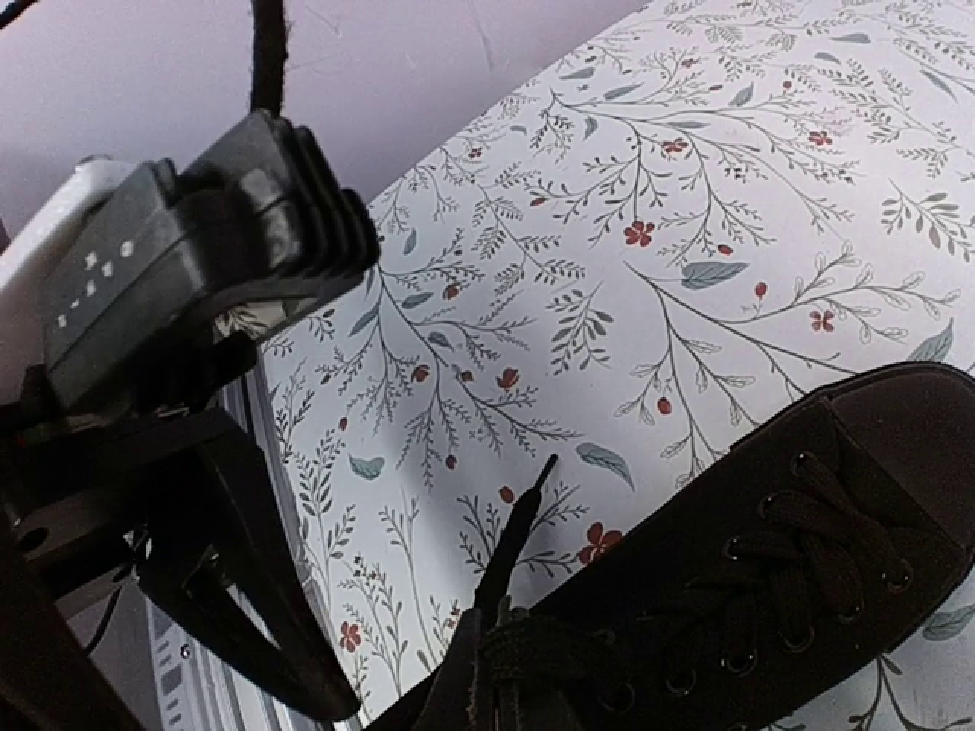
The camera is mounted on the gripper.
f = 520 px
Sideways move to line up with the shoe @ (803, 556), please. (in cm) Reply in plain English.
With respect to the gripper tips, the lateral displacement of the shoe @ (803, 556) is 8.2 cm right.
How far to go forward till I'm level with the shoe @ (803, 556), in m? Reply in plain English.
The gripper's remaining advance to be level with the shoe @ (803, 556) is 0.018 m.
